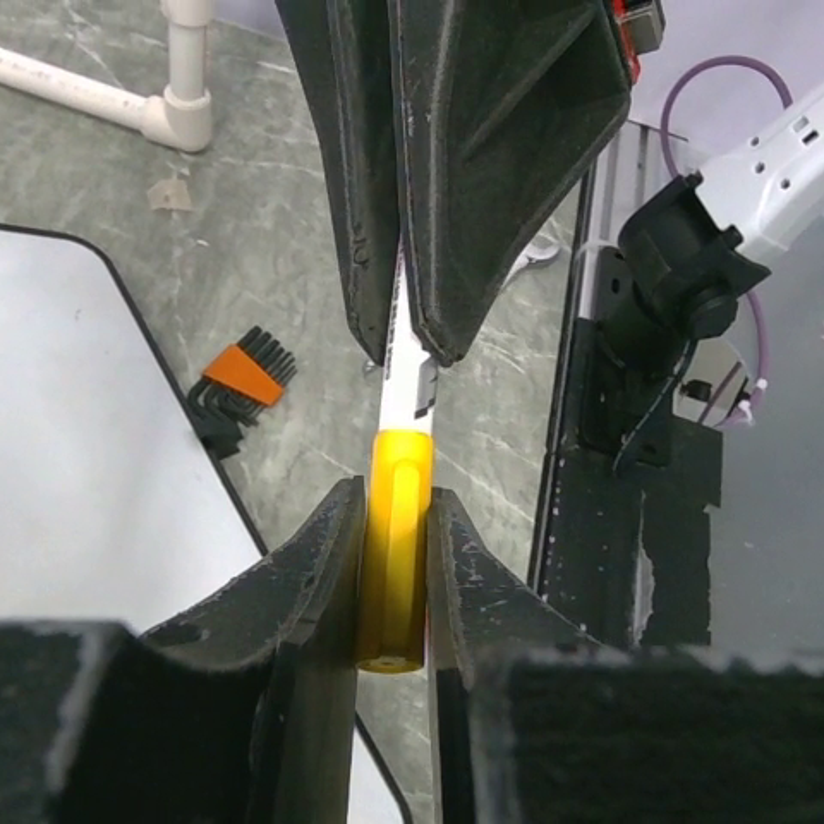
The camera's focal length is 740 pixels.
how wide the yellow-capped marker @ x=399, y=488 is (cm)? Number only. 1.1
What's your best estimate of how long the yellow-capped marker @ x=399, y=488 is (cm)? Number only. 6.5
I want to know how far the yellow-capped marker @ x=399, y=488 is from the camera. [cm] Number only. 12.7
